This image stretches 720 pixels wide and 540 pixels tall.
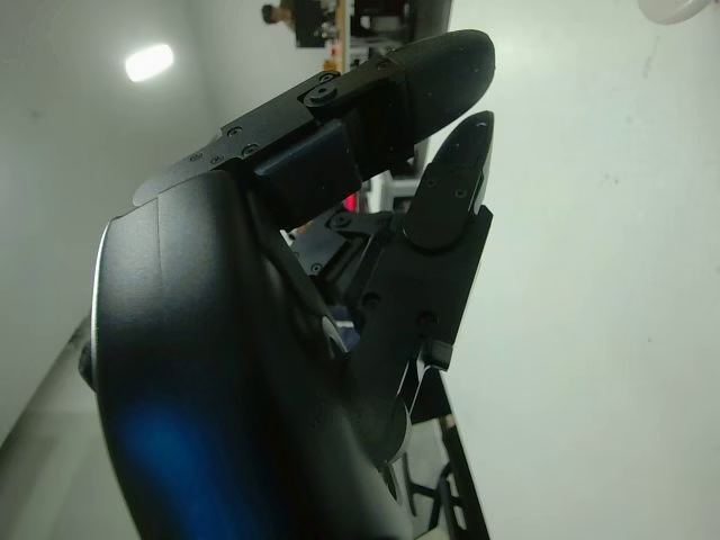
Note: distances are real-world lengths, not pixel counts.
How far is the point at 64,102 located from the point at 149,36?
1198 millimetres

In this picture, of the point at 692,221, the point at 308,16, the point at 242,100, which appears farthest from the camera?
the point at 242,100

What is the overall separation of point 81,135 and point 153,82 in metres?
1.014

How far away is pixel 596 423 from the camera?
0.975 ft

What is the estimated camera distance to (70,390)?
2964mm

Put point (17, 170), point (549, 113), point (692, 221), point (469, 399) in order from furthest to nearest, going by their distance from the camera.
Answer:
point (17, 170) → point (469, 399) → point (549, 113) → point (692, 221)

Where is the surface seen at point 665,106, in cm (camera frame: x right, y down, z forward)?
(22.4, -11.0, 23.2)

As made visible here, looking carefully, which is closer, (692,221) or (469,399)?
(692,221)

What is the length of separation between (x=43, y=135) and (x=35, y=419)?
2.418 m

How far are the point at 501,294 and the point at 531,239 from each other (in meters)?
0.097

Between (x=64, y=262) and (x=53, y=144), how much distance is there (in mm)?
1027

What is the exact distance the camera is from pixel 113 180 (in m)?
3.314

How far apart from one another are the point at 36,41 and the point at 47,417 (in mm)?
3112

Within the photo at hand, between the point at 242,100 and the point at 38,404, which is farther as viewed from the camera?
the point at 242,100

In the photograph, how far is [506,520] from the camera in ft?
1.472

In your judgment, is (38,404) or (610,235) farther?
(38,404)

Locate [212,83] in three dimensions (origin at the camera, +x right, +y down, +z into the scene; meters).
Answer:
(-1.796, -2.287, 4.305)

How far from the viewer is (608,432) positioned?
0.935ft

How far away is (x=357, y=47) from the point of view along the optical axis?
321.9 centimetres

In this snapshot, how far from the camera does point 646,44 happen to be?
24.3 cm

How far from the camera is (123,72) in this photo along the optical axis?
3234 millimetres

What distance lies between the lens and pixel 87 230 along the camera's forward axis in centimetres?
314.8

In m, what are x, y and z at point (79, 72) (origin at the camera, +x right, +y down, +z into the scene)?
(-2.384, -1.652, 2.875)
